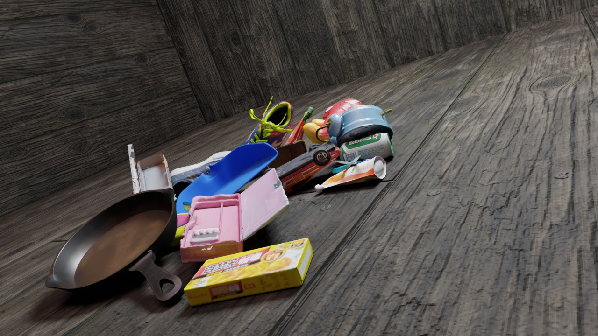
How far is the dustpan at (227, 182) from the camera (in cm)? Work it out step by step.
Edge pixels: (179, 213), (264, 142)
Actual size: about 25.5 cm
Size in the image = sqrt((264 - 179)^2 + (213 - 142)^2) = 111 px
Focal length: about 430 px
Distance from the camera = focal length * actual size / size in the image = 430 * 25.5 / 111 = 98.8 cm
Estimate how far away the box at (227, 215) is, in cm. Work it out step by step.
Edge pixels: (181, 240), (289, 201)
Actual size: about 18.9 cm
Size in the image = sqrt((289 - 181)^2 + (240 - 201)^2) = 115 px
Distance from the camera = focal length * actual size / size in the image = 430 * 18.9 / 115 = 70.7 cm
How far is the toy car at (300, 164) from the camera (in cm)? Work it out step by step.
Edge pixels: (282, 184), (339, 148)
Actual size: about 13.5 cm
Size in the image = sqrt((339 - 282)^2 + (184 - 148)^2) = 67 px
Distance from the camera = focal length * actual size / size in the image = 430 * 13.5 / 67 = 86.6 cm
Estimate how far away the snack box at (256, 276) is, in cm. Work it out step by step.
Edge pixels: (184, 288), (312, 259)
Actual size: about 16.4 cm
Size in the image = sqrt((312 - 184)^2 + (288 - 259)^2) = 131 px
Distance from the camera = focal length * actual size / size in the image = 430 * 16.4 / 131 = 53.8 cm
